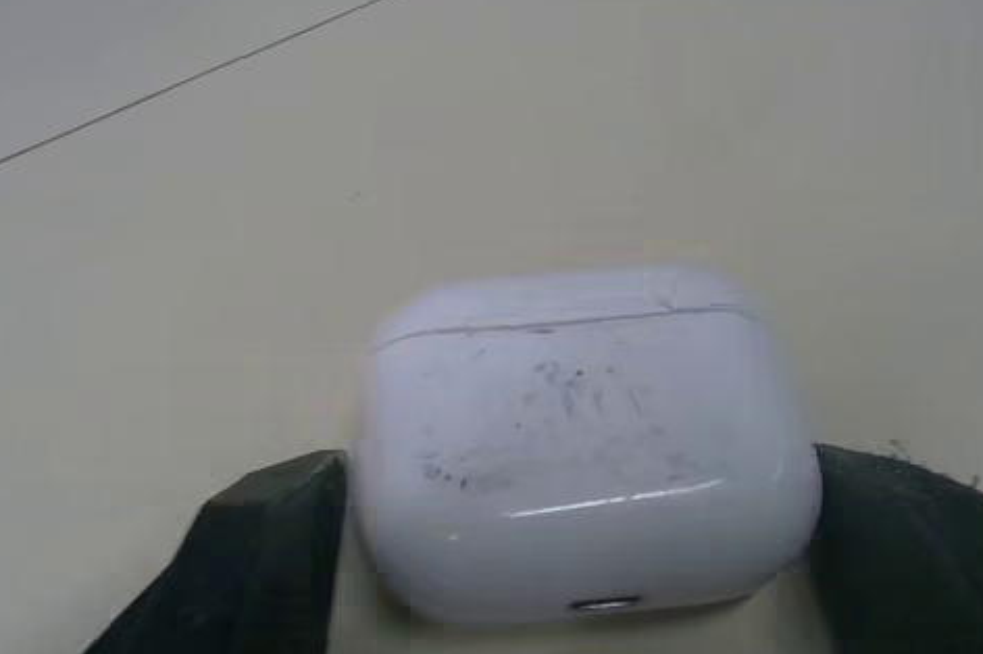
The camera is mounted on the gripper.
The real-world width of the white earbud case is close to 50 millimetres.
